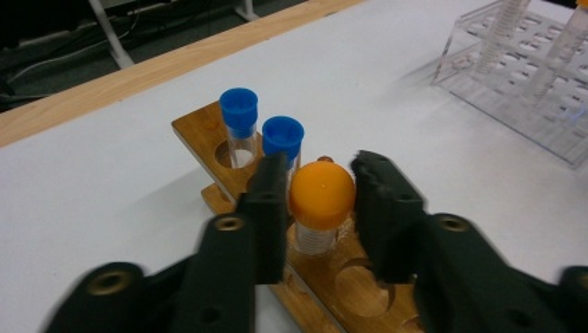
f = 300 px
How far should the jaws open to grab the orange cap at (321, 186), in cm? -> 1.8
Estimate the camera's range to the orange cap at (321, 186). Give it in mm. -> 84
